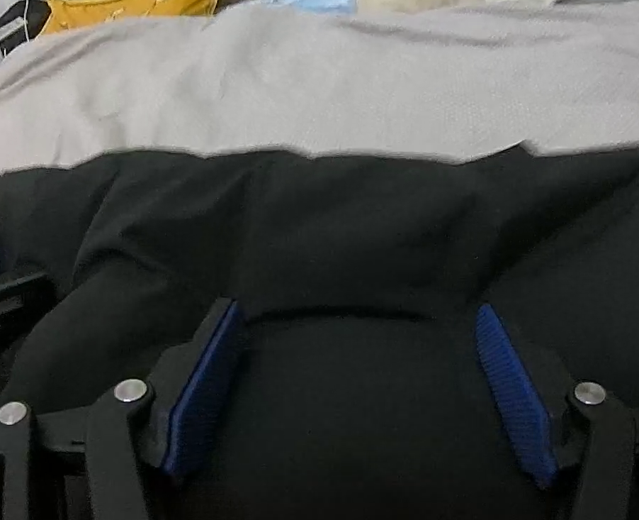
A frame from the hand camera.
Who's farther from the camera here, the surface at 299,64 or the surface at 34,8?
the surface at 34,8
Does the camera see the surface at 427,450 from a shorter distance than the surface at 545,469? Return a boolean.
false
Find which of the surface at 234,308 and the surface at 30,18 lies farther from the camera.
the surface at 30,18
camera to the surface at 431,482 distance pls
3.3 in
